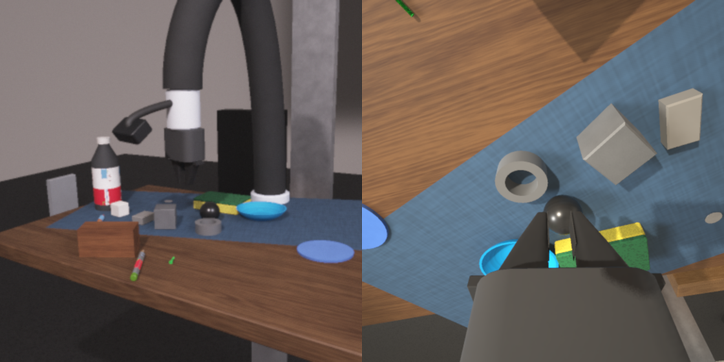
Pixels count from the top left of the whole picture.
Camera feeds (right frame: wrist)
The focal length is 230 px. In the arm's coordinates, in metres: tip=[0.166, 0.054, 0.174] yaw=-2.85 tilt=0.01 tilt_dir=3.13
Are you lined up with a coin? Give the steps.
Coin: pixel (713, 217)
Where the gripper would land: (551, 147)
Gap right in the image ≈ 0.200 m
Gap up in the image ≈ -0.101 m
Image right, in the arm's axes = (cos(yaw), sin(yaw)) = (cos(-2.85), sin(-2.85)) = (-0.958, -0.287)
Image up, in the arm's axes = (-sin(yaw), cos(yaw)) = (0.287, -0.958)
Move = gap right × image right + gap up × image up = 0.200 × (-0.958, -0.287) + (-0.101) × (0.287, -0.958) = (-0.221, 0.039) m
New position = tip + move = (0.166, 0.054) + (-0.221, 0.039) = (-0.055, 0.093) m
Length of the move = √((-0.221)² + 0.039²) = 0.224 m
Lined up (within 0.02 m)? 0.224 ≥ 0.02, so no
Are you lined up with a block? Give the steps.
Block: pixel (614, 146)
Where the gripper would land: (551, 147)
Gap right in the image ≈ 0.046 m
Gap up in the image ≈ 0.024 m
Image right, in the arm's axes = (cos(yaw), sin(yaw)) = (cos(-2.85), sin(-2.85)) = (-0.958, -0.287)
Image up, in the arm's axes = (-sin(yaw), cos(yaw)) = (0.287, -0.958)
Move = gap right × image right + gap up × image up = 0.046 × (-0.958, -0.287) + 0.024 × (0.287, -0.958) = (-0.037, -0.036) m
New position = tip + move = (0.166, 0.054) + (-0.037, -0.036) = (0.129, 0.018) m
Length of the move = √((-0.037)² + (-0.036)²) = 0.052 m
Lined up (within 0.02 m)? 0.052 ≥ 0.02, so no
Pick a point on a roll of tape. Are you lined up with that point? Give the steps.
Roll of tape: pixel (518, 189)
Where the gripper would land: (551, 147)
Gap right in the image ≈ -0.034 m
Gap up in the image ≈ -0.044 m
Image right, in the arm's axes = (cos(yaw), sin(yaw)) = (cos(-2.85), sin(-2.85)) = (-0.958, -0.287)
Image up, in the arm's axes = (-sin(yaw), cos(yaw)) = (0.287, -0.958)
Move = gap right × image right + gap up × image up = -0.034 × (-0.958, -0.287) + (-0.044) × (0.287, -0.958) = (0.020, 0.052) m
New position = tip + move = (0.166, 0.054) + (0.020, 0.052) = (0.186, 0.106) m
Length of the move = √(0.020² + 0.052²) = 0.056 m
Lined up (within 0.02 m)? 0.056 ≥ 0.02, so no
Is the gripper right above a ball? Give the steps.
Ball: pixel (561, 212)
Where the gripper would land: (551, 147)
Gap right in the image ≈ 0.009 m
Gap up in the image ≈ -0.054 m
Image right, in the arm's axes = (cos(yaw), sin(yaw)) = (cos(-2.85), sin(-2.85)) = (-0.958, -0.287)
Image up, in the arm's axes = (-sin(yaw), cos(yaw)) = (0.287, -0.958)
Move = gap right × image right + gap up × image up = 0.009 × (-0.958, -0.287) + (-0.054) × (0.287, -0.958) = (-0.024, 0.049) m
New position = tip + move = (0.166, 0.054) + (-0.024, 0.049) = (0.142, 0.103) m
Length of the move = √((-0.024)² + 0.049²) = 0.055 m
Lined up (within 0.02 m)? 0.055 ≥ 0.02, so no
